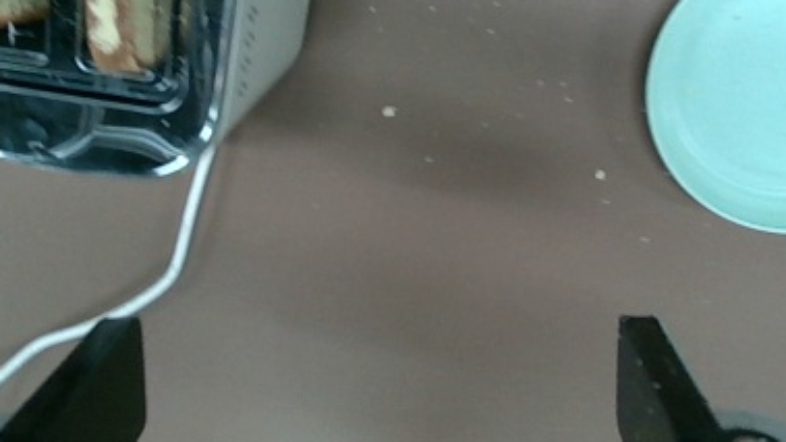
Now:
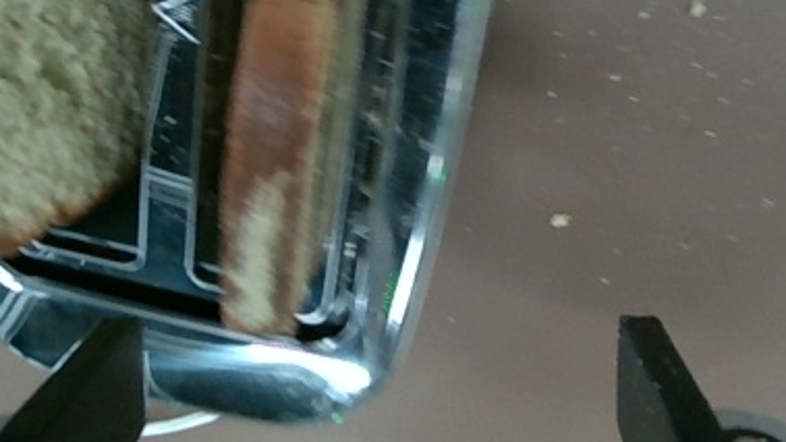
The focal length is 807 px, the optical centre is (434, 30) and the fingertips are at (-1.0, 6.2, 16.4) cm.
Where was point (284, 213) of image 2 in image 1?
out of view
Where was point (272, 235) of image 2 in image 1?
out of view
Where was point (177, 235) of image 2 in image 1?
[70, 34]
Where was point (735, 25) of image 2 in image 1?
out of view
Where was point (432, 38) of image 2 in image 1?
out of view
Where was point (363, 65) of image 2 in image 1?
out of view
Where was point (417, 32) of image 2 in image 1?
out of view
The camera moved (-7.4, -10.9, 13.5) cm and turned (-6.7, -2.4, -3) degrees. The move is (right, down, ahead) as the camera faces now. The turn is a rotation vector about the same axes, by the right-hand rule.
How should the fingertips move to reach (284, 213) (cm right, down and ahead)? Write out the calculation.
Same point in image 1: out of view, so can't triangulate
Depth: about 18.0 cm
Right of the camera = (x - centre x) * depth / focal length = (284 - 434) * 18.0 / 807 = -3.3 cm
Down from the camera = (y - centre y) * depth / focal length = (213 - 30) * 18.0 / 807 = 4.1 cm
Offset = (right, down, depth) - fingertips = (-3.3, 4.1, 18.0) - (-1.0, 6.2, 16.4) = (-2.3, -2.1, 1.6) cm
Is that point where the fingertips would close? no
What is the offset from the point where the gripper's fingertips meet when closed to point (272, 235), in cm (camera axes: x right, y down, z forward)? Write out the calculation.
Same point in image 1: out of view, so can't triangulate
Depth: about 18.1 cm
Right of the camera = (x - centre x) * depth / focal length = (272 - 434) * 18.1 / 807 = -3.6 cm
Down from the camera = (y - centre y) * depth / focal length = (235 - 30) * 18.1 / 807 = 4.6 cm
Offset = (right, down, depth) - fingertips = (-3.6, 4.6, 18.1) - (-1.0, 6.2, 16.4) = (-2.6, -1.6, 1.7) cm
Is that point where the fingertips would close? no
